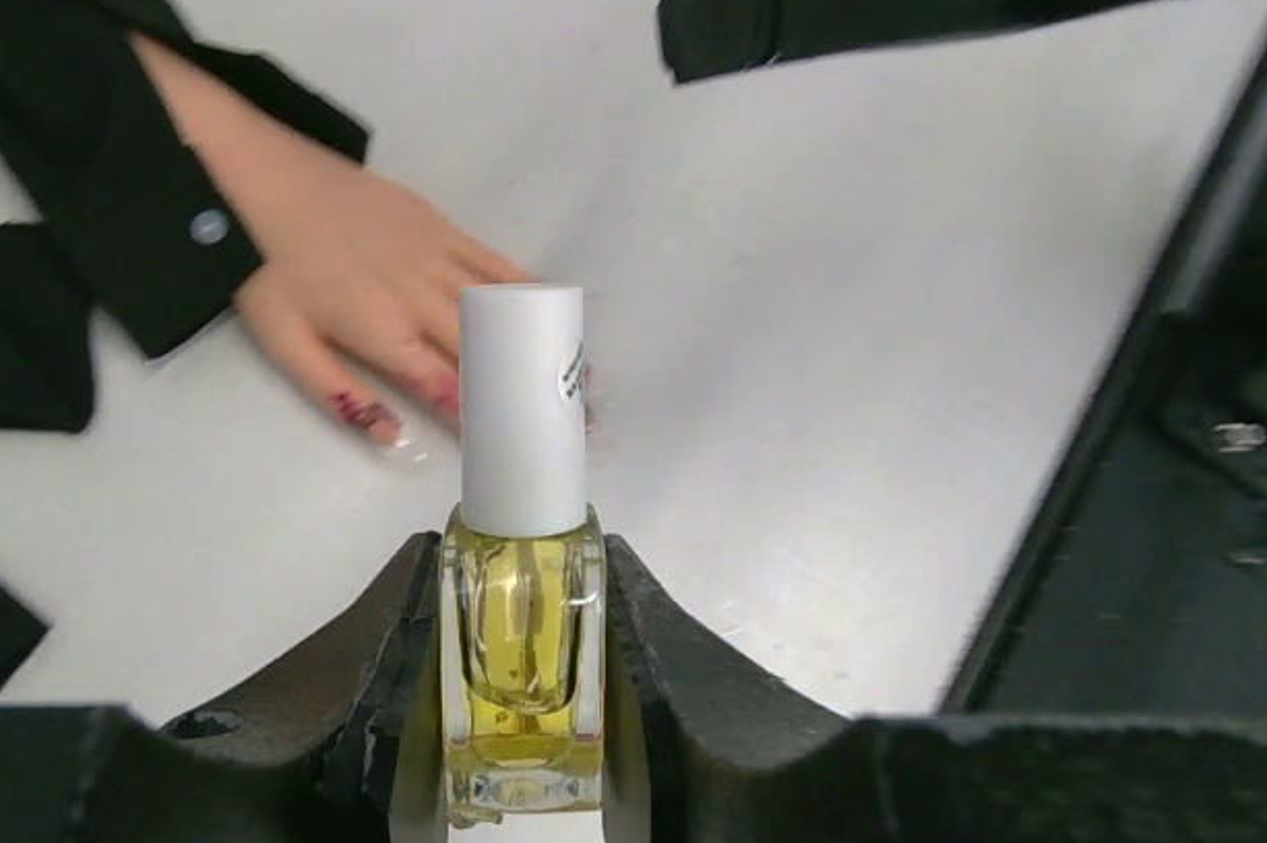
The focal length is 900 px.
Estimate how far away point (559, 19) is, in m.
0.415
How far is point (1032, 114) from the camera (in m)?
0.439
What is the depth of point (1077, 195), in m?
0.433
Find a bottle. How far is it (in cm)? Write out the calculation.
Position in the image: (521, 548)
Edge pixels: (521, 286), (521, 810)
Size in the image = 810 - 286 = 524 px
Real size ≈ 6.6 cm
Distance from the camera = focal length · real size / size in the image = 900 · 6.6 / 524 = 11.3 cm
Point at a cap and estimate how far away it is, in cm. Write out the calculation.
Position in the image: (521, 321)
Edge pixels: (521, 285), (524, 535)
Size in the image = √((524 - 521)² + (535 - 285)²) = 250 px
Real size ≈ 3.1 cm
Distance from the camera = focal length · real size / size in the image = 900 · 3.1 / 250 = 11.2 cm
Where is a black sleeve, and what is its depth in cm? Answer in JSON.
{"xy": [17, 11], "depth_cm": 31.8}
